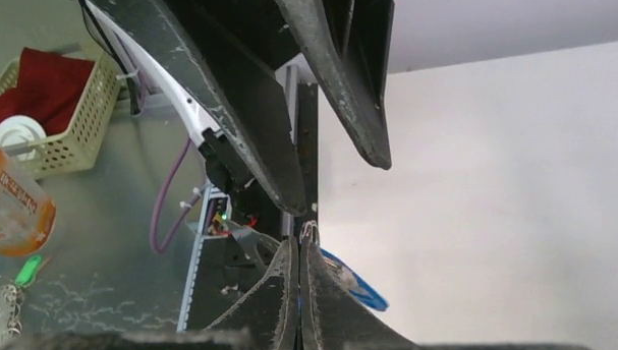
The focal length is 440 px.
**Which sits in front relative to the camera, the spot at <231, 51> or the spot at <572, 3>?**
The spot at <231, 51>.

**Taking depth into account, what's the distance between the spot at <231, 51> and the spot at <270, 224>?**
40.3 centimeters.

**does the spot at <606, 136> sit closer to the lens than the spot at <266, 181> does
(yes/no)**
No.

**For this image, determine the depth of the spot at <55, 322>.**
53.0 centimeters.

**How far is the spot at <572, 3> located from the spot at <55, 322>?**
88.3 centimeters.

